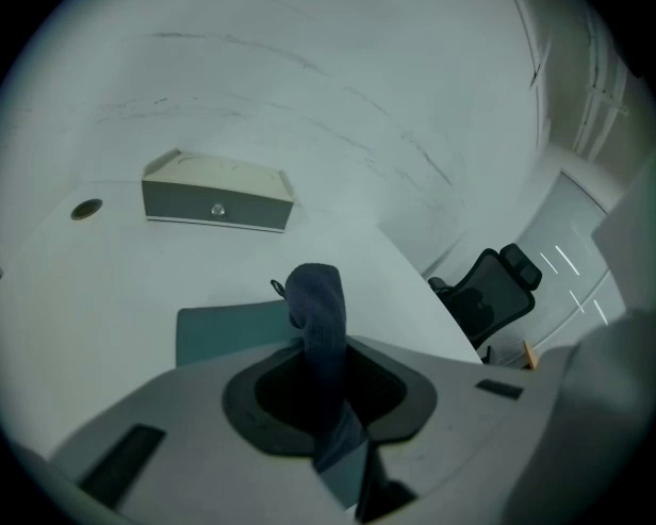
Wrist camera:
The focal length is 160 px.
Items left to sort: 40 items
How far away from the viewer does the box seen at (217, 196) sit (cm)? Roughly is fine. Maybe 19 cm.
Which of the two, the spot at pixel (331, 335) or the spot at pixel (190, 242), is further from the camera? The farther one is the spot at pixel (190, 242).
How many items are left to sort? There are 40 items left to sort.
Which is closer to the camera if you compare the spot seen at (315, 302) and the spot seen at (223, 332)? Should be the spot seen at (315, 302).
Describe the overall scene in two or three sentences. A gripper holds a dark blue fabric item above a white table. On the table are a small box with a grey front and a round knob, and a flat teal item. A black office chair stands off to the right, and the wall behind the table is white with grey marble-like veins.
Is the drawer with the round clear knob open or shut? Shut
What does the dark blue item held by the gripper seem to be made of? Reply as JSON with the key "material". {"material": "fabric"}
